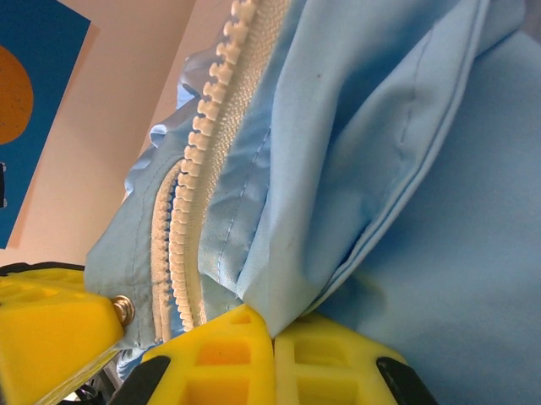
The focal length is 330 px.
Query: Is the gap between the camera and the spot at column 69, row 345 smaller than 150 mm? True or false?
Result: true
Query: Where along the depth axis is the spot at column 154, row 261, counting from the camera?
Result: 109 mm
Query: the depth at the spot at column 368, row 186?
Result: 76 mm
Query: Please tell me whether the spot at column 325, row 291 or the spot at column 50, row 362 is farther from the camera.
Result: the spot at column 50, row 362
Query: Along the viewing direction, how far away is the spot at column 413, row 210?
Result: 83 mm
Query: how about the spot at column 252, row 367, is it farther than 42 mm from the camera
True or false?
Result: true
